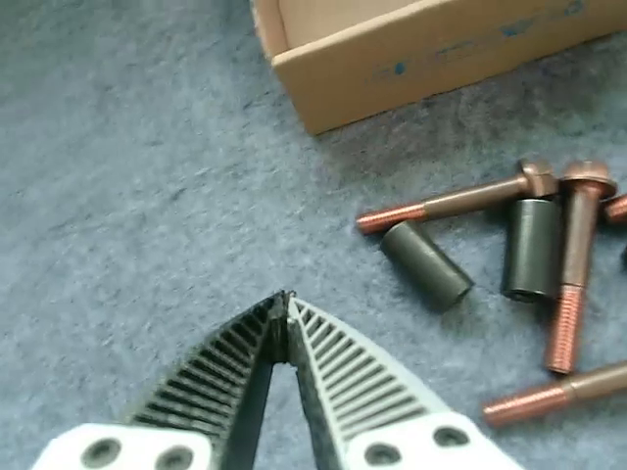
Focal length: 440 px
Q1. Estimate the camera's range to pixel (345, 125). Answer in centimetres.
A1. Roughly 20.5 cm from the viewpoint.

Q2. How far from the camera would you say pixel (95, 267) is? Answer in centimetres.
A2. The camera is 21.7 cm from pixel (95, 267).

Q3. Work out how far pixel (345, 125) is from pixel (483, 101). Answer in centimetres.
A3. Roughly 6.0 cm in a straight line.

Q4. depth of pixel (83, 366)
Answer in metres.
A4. Depth: 0.201 m.

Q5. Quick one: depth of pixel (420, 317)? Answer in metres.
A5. Somewhere near 0.169 m.

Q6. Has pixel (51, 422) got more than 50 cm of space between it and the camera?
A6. no

